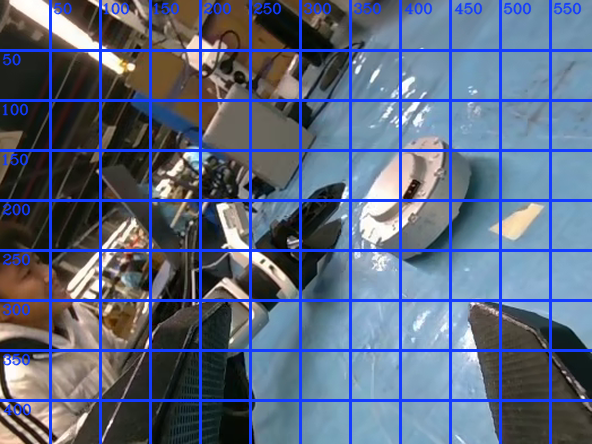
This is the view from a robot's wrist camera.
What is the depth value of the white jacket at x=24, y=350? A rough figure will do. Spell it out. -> ninety-six centimetres
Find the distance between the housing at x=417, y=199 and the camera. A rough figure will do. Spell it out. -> twenty-nine centimetres
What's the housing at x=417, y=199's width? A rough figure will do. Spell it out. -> eight centimetres
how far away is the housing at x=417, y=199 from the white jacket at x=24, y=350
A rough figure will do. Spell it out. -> ninety-eight centimetres
